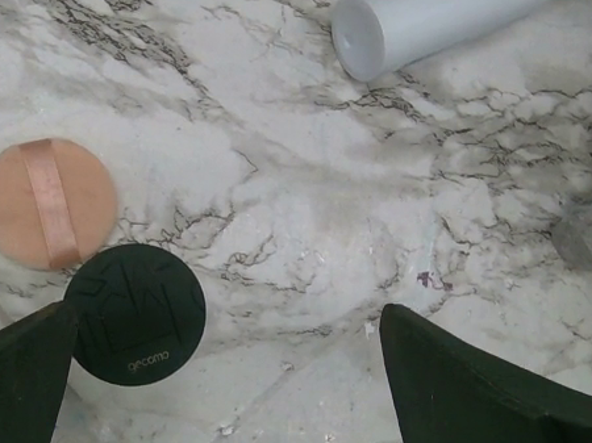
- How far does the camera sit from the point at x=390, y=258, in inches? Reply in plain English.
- The camera is 11.8 inches from the point at x=390, y=258.
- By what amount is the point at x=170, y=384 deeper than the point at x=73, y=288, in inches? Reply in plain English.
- Depth difference is 1.5 inches.
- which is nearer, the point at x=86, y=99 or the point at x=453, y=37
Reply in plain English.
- the point at x=86, y=99
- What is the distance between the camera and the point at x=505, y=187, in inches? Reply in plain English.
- 13.2 inches.
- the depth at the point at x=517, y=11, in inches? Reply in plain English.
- About 12.0 inches.
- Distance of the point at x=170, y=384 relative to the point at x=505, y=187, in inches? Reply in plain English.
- About 9.3 inches apart.
